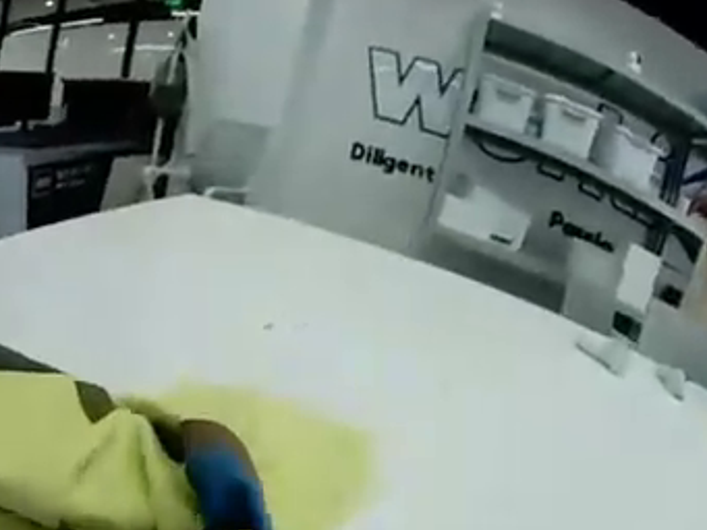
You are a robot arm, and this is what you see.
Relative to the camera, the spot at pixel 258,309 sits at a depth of 545 millimetres.
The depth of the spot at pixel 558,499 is 349 millimetres.
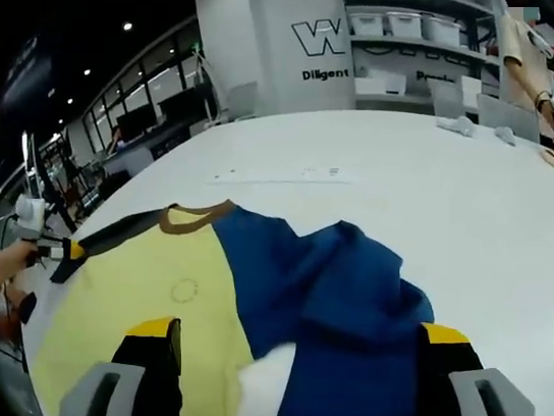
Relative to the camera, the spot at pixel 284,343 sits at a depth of 136 millimetres.
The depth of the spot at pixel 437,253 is 166 millimetres.
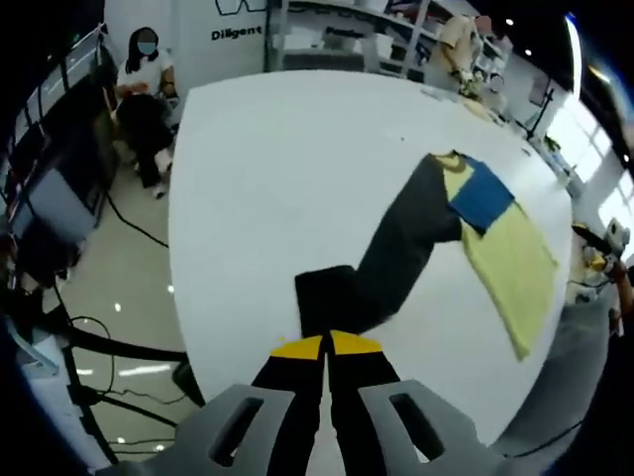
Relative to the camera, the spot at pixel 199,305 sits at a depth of 194 millimetres.
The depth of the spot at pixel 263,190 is 288 millimetres.
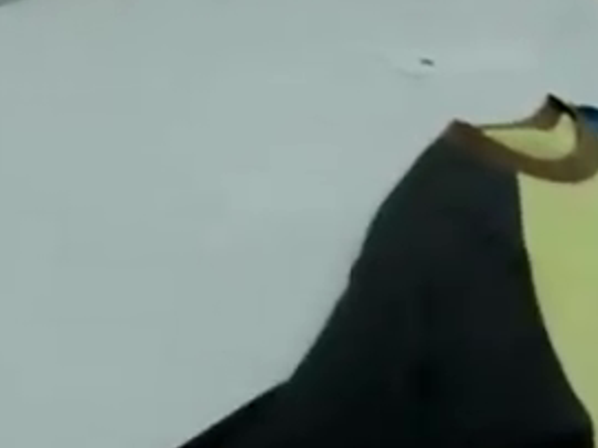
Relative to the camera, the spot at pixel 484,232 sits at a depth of 189 millimetres.
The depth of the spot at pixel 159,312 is 164 millimetres.
